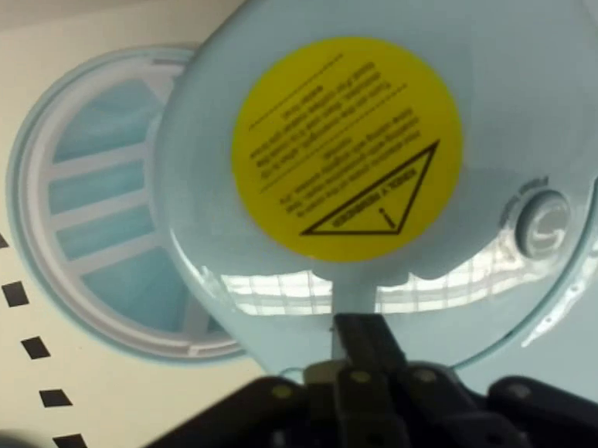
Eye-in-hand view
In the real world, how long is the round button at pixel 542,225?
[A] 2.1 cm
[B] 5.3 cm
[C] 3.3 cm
[A]

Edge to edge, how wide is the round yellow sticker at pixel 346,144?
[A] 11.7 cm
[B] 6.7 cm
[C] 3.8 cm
[B]

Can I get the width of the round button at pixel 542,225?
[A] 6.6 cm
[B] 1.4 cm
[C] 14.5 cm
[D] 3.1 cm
[B]

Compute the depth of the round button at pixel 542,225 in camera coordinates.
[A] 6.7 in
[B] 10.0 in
[A]

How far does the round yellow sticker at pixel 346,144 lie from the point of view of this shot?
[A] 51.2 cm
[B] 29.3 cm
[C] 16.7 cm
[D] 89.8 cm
[C]

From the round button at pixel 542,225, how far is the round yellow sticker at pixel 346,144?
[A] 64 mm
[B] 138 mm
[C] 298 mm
[A]

